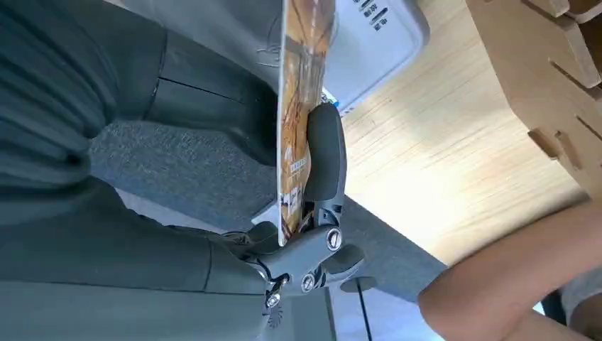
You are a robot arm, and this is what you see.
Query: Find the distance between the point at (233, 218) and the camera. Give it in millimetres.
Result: approximately 1523 millimetres
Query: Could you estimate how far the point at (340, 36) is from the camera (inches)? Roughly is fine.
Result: approximately 5 inches
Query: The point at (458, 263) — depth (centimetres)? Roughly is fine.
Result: approximately 38 centimetres
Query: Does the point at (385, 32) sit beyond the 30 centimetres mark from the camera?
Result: no
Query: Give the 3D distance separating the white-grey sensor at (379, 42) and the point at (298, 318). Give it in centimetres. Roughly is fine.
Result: approximately 117 centimetres
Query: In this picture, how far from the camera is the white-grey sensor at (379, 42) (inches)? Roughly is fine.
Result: approximately 5 inches
